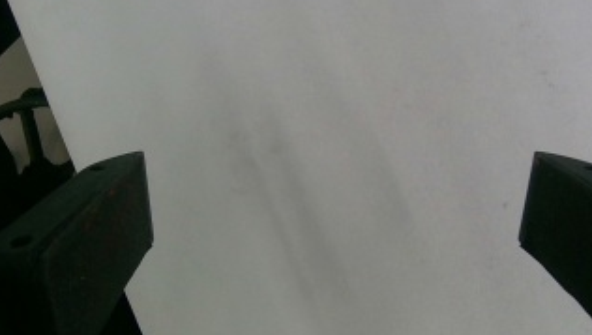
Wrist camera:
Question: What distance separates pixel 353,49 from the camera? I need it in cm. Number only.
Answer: 17.0

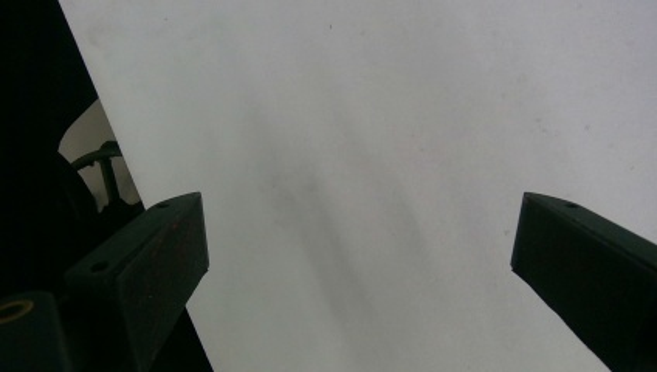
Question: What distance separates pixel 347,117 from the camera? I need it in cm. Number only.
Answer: 17.0

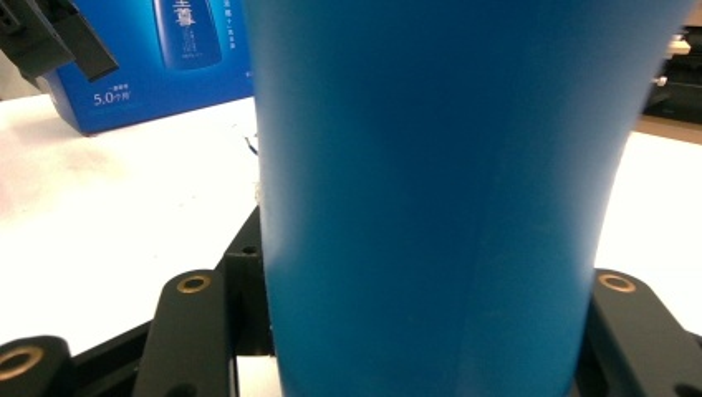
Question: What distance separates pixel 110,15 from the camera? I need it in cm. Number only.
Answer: 32.7

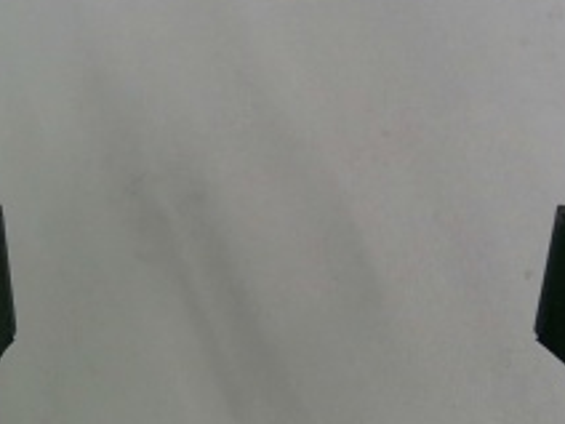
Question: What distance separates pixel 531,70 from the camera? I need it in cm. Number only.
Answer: 17.7

